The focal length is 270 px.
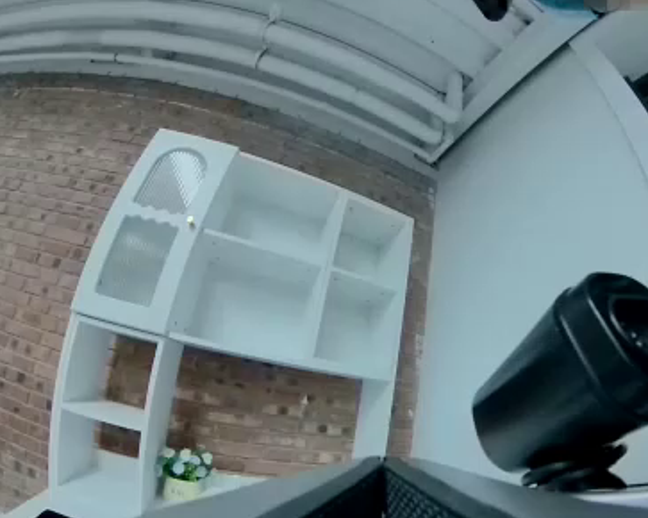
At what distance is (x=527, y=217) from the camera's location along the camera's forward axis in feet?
2.99

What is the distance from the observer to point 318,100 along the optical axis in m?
1.42

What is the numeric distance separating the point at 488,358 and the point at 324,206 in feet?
2.94

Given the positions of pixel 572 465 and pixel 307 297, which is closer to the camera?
pixel 572 465

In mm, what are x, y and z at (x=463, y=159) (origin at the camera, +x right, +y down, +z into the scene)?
(804, -635, 1498)

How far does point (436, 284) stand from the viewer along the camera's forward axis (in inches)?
52.25

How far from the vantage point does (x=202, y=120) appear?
140.2 centimetres

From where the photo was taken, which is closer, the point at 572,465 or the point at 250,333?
the point at 572,465

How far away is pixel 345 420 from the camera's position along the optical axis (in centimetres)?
100.5

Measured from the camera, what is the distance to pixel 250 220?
1166 millimetres

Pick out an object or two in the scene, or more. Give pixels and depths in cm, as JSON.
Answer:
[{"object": "dryer", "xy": [589, 372], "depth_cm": 6.6}]

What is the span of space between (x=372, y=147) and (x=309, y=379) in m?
1.38

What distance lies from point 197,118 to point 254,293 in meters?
1.03

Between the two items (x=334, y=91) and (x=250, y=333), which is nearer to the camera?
(x=250, y=333)

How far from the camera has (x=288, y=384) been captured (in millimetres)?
1016

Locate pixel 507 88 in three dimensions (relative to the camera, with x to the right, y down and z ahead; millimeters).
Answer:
(901, -972, 1170)

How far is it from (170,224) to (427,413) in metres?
1.25

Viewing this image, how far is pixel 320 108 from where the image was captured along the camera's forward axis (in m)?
1.44
